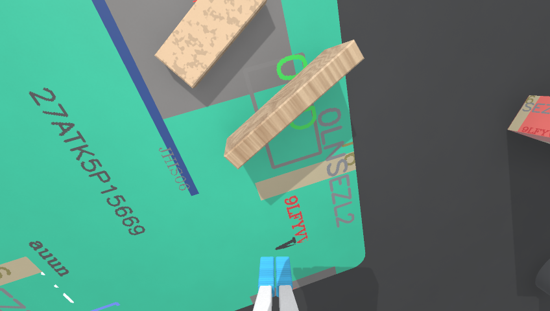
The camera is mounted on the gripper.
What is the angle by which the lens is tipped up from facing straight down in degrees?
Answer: Roughly 23 degrees
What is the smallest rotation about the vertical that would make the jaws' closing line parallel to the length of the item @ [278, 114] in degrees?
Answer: Roughly 40 degrees
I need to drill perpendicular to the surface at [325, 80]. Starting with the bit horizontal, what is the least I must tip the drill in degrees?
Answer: Roughly 90 degrees
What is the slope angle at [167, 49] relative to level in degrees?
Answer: Roughly 0 degrees
